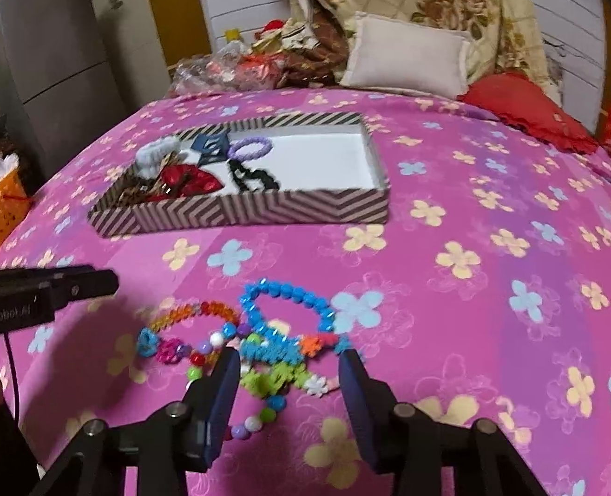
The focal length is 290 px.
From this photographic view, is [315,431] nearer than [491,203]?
Yes

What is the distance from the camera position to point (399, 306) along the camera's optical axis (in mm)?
187

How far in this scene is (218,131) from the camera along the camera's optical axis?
0.418 metres

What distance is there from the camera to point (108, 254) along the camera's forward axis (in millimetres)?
263

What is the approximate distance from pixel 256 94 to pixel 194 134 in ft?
1.284

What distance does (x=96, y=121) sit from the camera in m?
1.078

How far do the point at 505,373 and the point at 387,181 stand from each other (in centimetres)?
17.7

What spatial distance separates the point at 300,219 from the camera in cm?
25.5

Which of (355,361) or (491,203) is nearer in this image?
(355,361)

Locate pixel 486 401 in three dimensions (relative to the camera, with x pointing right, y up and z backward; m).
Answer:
(0.114, -0.089, -0.129)

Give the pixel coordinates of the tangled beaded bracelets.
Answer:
(270, 345)

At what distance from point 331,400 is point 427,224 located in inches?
7.10

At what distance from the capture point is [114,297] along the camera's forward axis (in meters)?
0.215

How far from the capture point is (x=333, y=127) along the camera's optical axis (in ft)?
1.327

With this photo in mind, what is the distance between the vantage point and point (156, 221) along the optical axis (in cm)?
26.4

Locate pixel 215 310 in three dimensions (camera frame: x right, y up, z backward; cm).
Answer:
(-6.4, -4.4, -19.2)

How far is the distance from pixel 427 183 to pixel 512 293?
160 mm
